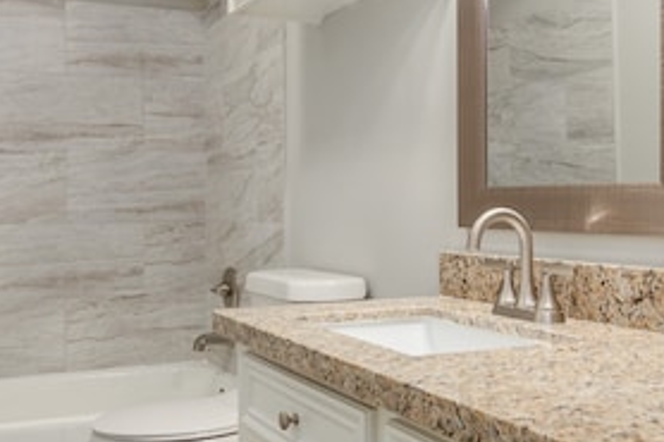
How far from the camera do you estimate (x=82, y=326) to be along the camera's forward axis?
3.36 metres

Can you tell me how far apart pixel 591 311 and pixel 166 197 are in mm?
2435

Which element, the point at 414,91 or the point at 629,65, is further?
the point at 414,91

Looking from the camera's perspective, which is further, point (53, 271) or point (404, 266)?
point (53, 271)

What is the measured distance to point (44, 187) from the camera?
3.29m

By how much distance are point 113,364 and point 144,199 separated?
2.43 feet

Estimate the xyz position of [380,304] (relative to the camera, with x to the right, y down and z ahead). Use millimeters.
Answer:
(97, 173, 1650)

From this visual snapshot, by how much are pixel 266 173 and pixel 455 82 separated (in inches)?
46.4

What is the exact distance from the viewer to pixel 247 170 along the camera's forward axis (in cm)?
310

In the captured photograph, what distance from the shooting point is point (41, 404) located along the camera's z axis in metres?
3.11

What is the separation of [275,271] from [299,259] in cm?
9

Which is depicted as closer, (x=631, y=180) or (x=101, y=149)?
(x=631, y=180)

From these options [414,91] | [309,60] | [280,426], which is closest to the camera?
[280,426]

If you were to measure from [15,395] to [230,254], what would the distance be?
1030mm

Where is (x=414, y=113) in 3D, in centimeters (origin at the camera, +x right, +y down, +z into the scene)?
(20, -27, 201)

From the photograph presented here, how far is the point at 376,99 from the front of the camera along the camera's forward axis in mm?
2155

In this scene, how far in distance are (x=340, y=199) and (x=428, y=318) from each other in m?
0.81

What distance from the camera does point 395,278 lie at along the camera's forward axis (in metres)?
2.09

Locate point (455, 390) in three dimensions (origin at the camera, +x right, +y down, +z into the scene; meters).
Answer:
(0.13, 0.19, 0.90)

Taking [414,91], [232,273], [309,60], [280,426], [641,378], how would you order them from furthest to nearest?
[232,273] > [309,60] > [414,91] > [280,426] > [641,378]

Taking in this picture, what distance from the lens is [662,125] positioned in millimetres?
1353

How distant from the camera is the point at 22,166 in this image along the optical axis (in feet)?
10.7

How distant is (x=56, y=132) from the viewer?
332cm
